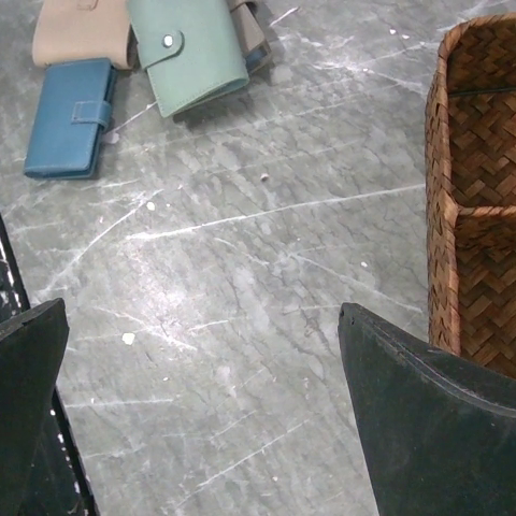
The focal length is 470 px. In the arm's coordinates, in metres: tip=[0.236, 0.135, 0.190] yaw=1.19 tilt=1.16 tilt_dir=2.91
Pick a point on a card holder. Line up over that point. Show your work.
Card holder: at (76, 91)
Spot straight below the gripper: (296, 350)
Offset right in the picture ≈ -0.178 m
Offset up in the picture ≈ 0.223 m
Picture right, in the arm's axes = (cos(yaw), sin(yaw)) = (cos(1.19), sin(1.19)) = (0.372, 0.928)
Picture up, in the arm's axes = (-sin(yaw), cos(yaw)) = (-0.928, 0.372)
Move = offset right × picture right + offset up × picture up = -0.178 × (0.372, 0.928) + 0.223 × (-0.928, 0.372) = (-0.273, -0.082) m
Target = tip + move = (0.236, 0.135) + (-0.273, -0.082) = (-0.037, 0.053) m
Distance to move = √((-0.273)² + (-0.082)²) = 0.285 m
Already lined up (within 0.02 m)? 0.285 ≥ 0.02, so no
